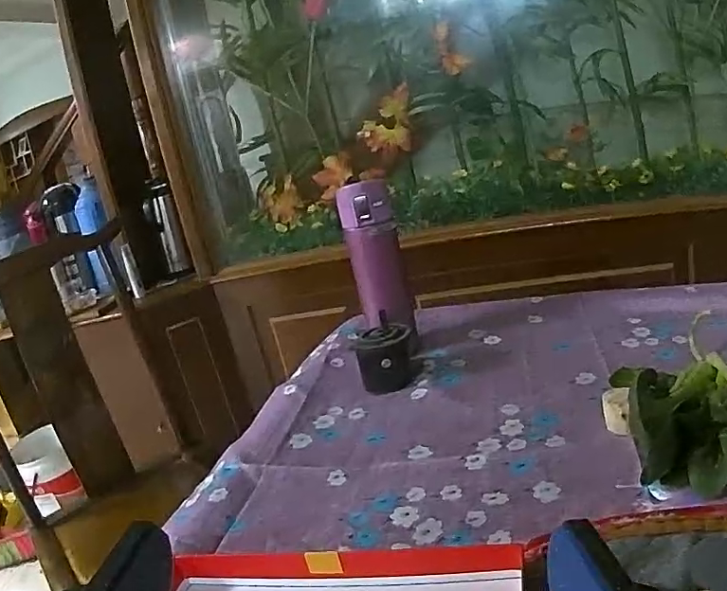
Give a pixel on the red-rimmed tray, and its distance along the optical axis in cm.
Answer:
(350, 560), 35.6 cm

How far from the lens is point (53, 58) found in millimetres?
4471

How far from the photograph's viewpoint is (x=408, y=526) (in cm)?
41.9

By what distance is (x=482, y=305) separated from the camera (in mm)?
822

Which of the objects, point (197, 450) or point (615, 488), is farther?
point (197, 450)

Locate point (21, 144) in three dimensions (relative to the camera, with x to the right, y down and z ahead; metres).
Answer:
(-3.507, -1.674, 5.192)

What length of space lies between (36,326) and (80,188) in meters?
0.827

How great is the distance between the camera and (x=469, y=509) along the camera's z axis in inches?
16.63

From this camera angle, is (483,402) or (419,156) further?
(419,156)

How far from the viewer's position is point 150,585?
96 millimetres

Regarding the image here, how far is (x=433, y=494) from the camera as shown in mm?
450

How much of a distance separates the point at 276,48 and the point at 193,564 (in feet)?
4.492

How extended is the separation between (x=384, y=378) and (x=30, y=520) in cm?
83.0

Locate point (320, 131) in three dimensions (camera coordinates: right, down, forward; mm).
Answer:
(-110, -432, 1488)

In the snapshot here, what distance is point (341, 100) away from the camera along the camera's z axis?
145.9 cm

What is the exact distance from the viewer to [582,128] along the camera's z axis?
1.377 metres

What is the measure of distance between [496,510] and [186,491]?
0.774 m

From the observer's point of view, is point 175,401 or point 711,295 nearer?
point 711,295
